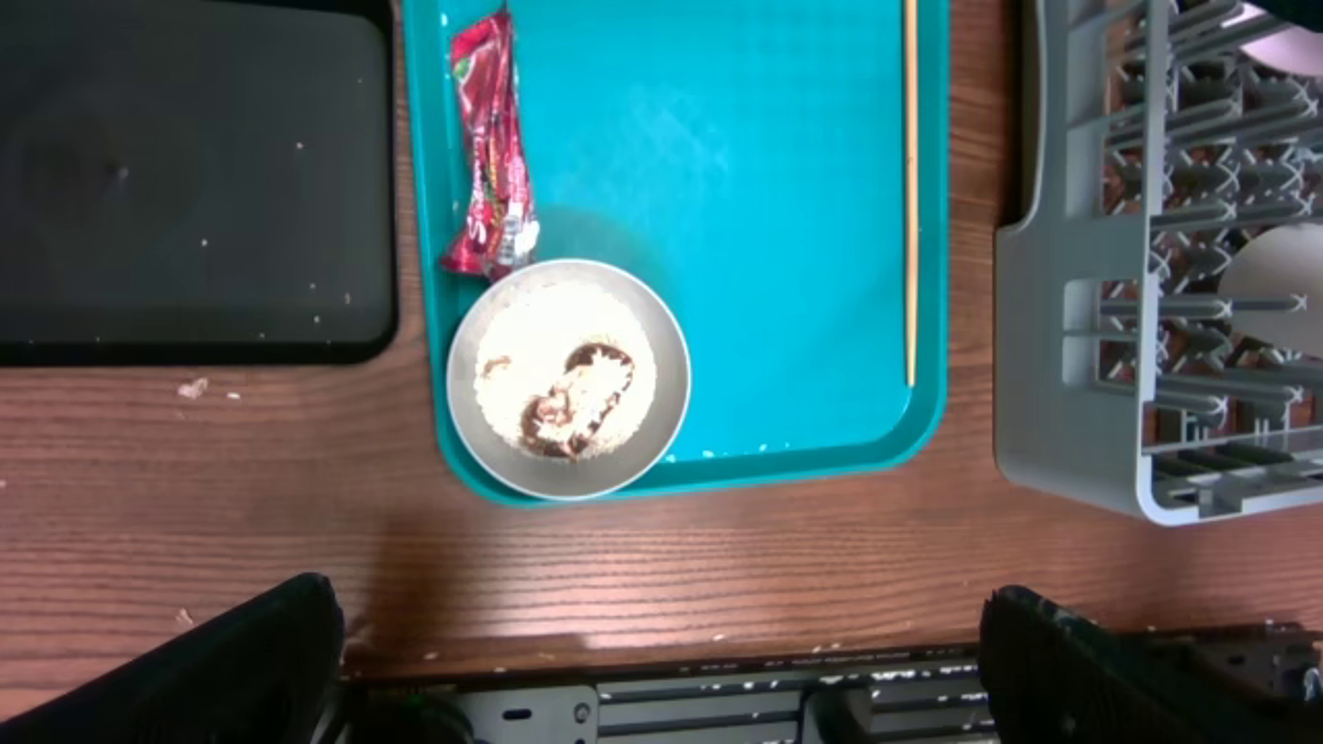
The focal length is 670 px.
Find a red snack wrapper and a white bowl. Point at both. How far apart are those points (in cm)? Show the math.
Red snack wrapper: at (493, 246), depth ≈ 32.8 cm
White bowl: at (540, 476), depth ≈ 34.6 cm
Offset in the image plane ≈ 11.6 cm
Depth offset = 34.6 - 32.8 = 1.8 cm
Total distance = sqrt(offset in the image plane^2 + depth offset^2) = sqrt(11.6^2 + 1.8^2) = 11.7 cm
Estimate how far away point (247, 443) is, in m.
0.343
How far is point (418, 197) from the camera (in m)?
0.341
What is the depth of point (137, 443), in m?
0.332
